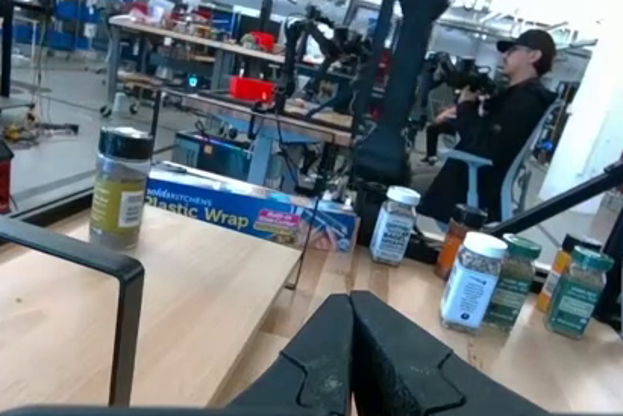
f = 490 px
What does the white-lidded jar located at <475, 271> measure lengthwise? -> Around 11.1 centimeters long.
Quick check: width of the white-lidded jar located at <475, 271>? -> I'd estimate 4.6 centimeters.
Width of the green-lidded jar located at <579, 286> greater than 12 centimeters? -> No
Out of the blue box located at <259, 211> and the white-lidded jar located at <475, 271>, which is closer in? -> That would be the white-lidded jar.
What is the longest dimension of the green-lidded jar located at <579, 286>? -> It measures roughly 11.1 centimeters.
